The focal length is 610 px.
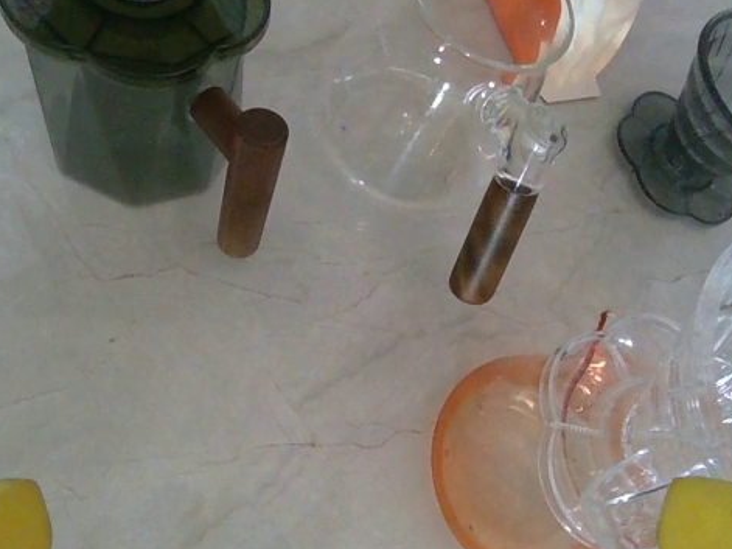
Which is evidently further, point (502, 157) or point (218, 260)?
point (218, 260)

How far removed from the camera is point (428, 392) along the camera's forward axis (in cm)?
29.7

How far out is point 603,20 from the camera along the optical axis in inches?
14.21

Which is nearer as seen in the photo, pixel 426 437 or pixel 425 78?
pixel 426 437

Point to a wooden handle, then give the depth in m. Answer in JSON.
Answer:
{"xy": [254, 174], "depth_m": 0.226}

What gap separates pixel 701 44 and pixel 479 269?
0.609 feet

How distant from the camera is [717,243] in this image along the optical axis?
39.4cm

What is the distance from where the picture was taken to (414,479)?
279 millimetres

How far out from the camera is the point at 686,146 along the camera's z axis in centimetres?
36.2

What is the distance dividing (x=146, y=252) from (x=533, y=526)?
0.222 meters

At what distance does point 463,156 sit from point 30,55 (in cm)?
22.8

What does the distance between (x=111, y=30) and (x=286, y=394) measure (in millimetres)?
163

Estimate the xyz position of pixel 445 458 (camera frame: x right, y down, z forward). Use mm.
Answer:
(37, 85, 284)

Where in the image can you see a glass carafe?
[442, 94]

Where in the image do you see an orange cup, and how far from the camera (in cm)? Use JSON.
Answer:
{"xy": [513, 468], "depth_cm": 29.5}

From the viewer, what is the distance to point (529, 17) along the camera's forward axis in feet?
1.285

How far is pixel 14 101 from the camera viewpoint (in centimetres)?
28.8

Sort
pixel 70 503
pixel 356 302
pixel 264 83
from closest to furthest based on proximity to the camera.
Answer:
1. pixel 70 503
2. pixel 356 302
3. pixel 264 83

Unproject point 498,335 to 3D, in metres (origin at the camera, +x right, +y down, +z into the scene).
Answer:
(0.069, 0.032, 0.320)

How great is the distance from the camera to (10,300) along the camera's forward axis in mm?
255
